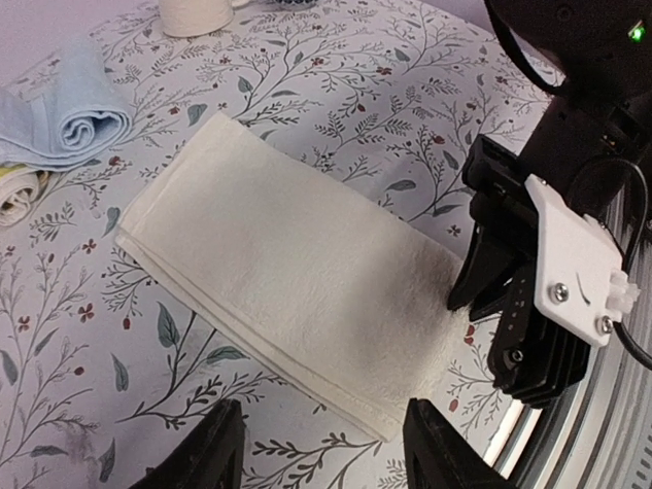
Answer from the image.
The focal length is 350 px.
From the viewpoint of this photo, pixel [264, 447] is 0.178 m away.
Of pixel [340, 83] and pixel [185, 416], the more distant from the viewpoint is pixel [340, 83].
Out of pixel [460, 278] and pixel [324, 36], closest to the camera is pixel [460, 278].
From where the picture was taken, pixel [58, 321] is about 0.199 m away.
